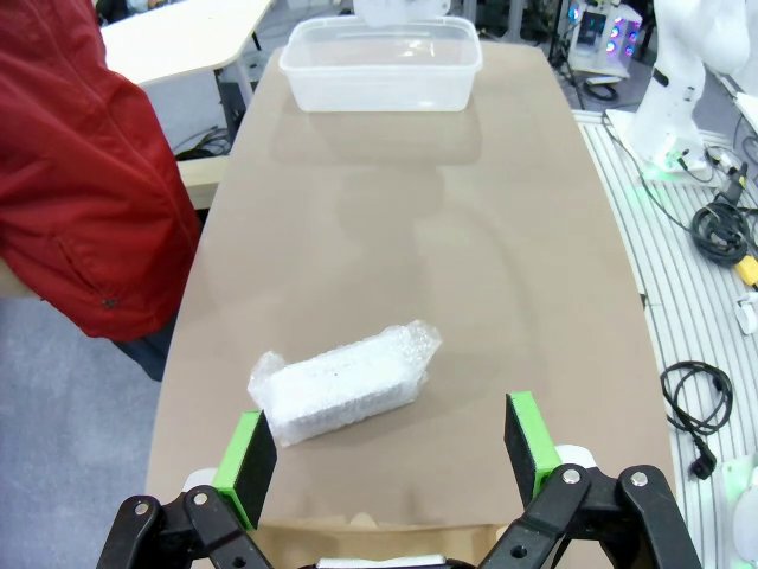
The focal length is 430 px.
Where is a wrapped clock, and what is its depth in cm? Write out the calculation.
Position in the image: (345, 382)
Edges: (258, 406), (440, 341)
Size in the image = sqrt((440 - 258)^2 + (406 - 341)^2) = 193 px
True size ≈ 17.7 cm
Distance = focal length * true size / size in the image = 430 * 17.7 / 193 = 39.4 cm
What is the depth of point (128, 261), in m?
0.56
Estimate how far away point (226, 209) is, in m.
0.60
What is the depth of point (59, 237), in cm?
45.9
